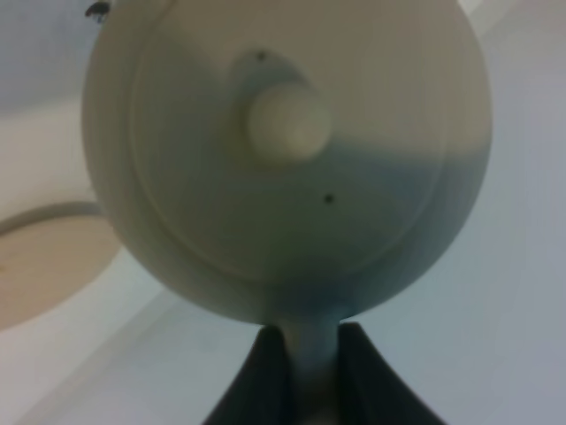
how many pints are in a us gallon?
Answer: 8 pints
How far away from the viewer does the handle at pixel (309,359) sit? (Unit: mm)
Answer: 98 millimetres.
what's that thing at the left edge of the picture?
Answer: it's a flat, beige thing with a rounded edge, only partly in view.
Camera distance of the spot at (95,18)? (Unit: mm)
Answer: 194 millimetres.
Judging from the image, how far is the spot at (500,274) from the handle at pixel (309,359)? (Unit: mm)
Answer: 420 millimetres.
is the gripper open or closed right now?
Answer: looks closed on a pale stem
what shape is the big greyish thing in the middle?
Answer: round, like a disc
